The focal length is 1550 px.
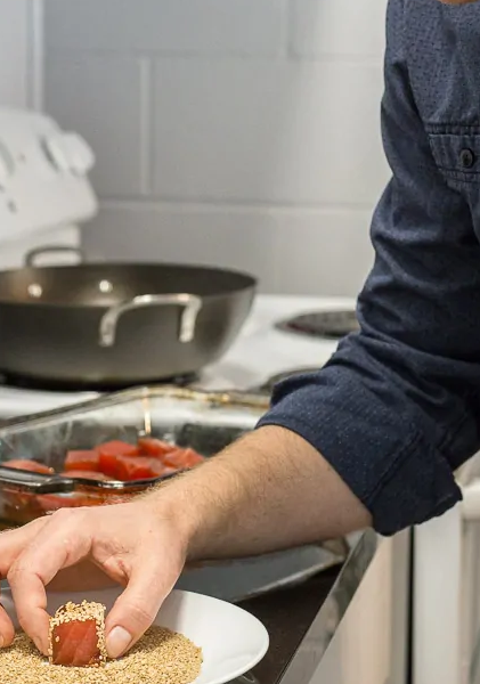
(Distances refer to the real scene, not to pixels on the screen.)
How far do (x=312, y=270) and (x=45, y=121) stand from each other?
0.49 m

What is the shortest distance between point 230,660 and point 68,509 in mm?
153

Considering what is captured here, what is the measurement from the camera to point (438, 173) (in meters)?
1.21

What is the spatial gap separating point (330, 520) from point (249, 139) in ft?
4.31

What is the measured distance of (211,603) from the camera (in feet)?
3.49

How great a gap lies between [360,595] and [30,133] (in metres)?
1.05

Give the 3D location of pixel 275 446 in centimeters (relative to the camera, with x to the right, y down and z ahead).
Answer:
(3, 8, 121)

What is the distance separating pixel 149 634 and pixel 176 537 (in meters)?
0.07

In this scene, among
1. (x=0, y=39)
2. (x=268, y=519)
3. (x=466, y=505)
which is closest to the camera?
(x=268, y=519)

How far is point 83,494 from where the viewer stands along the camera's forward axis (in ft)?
3.86

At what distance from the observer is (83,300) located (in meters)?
1.95

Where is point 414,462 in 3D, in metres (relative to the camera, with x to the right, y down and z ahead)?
(0.14, 0.10, 1.24)

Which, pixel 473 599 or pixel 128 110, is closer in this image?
pixel 473 599

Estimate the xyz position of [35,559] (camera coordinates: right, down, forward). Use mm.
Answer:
(-129, 138, 982)

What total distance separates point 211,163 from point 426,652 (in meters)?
1.09

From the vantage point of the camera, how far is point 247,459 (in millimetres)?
1180

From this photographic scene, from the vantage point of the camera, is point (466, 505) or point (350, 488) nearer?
point (350, 488)

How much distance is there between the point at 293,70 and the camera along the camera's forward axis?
2426mm

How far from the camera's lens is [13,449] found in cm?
136

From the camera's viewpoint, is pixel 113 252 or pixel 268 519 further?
pixel 113 252

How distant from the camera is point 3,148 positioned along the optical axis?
6.79ft

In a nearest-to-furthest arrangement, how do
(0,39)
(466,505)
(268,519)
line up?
(268,519)
(466,505)
(0,39)

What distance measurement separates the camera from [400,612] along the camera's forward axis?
1.58m
